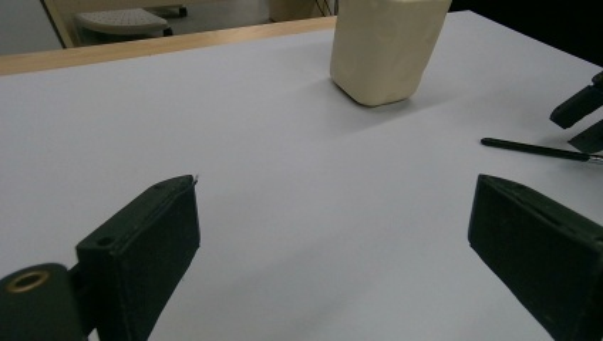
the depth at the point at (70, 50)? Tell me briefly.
Seen from the camera, the point at (70, 50) lies at a depth of 39.3 cm.
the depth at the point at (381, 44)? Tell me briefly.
Seen from the camera, the point at (381, 44) lies at a depth of 27.2 cm.
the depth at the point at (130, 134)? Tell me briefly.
Seen from the camera, the point at (130, 134) lies at a depth of 26.3 cm.
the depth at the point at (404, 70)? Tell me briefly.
Seen from the camera, the point at (404, 70) lies at a depth of 30.0 cm.
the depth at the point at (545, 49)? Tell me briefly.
Seen from the camera, the point at (545, 49) lies at a depth of 49.9 cm.
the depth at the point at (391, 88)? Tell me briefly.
Seen from the camera, the point at (391, 88) lies at a depth of 31.1 cm.
